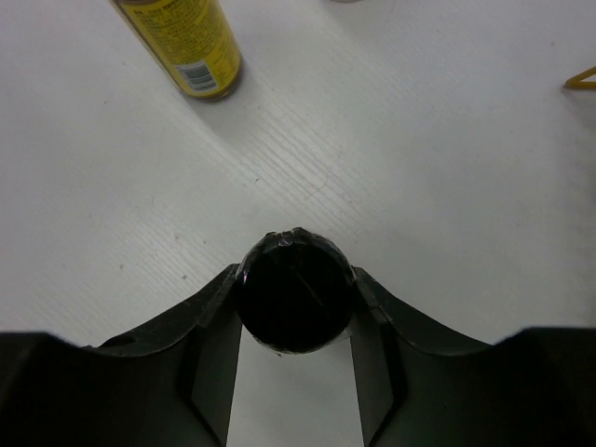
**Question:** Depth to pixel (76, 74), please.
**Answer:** 22.5 cm

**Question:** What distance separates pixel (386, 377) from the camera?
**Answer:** 7.9 cm

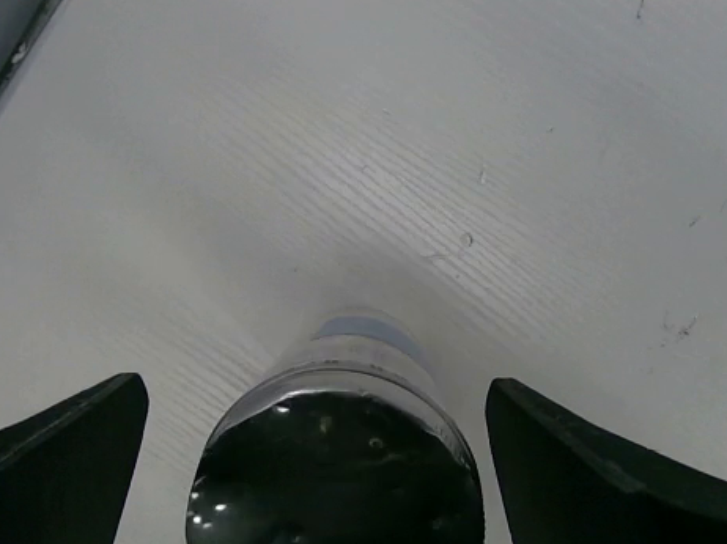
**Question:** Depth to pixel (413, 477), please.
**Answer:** 11.1 cm

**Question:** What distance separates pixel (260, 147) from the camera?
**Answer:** 26.2 cm

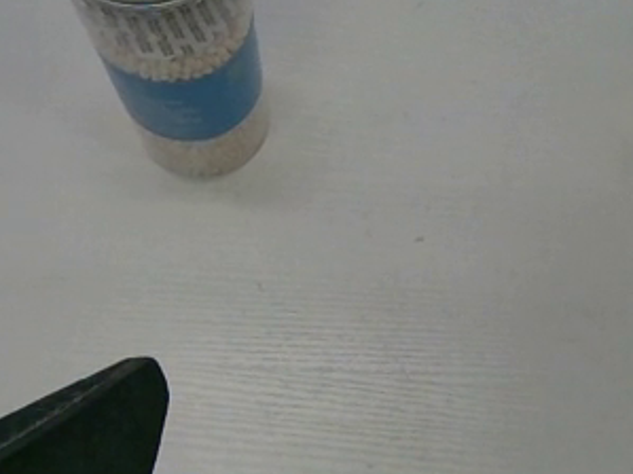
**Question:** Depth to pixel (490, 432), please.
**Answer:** 34.9 cm

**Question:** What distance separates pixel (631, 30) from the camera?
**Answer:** 41.0 cm

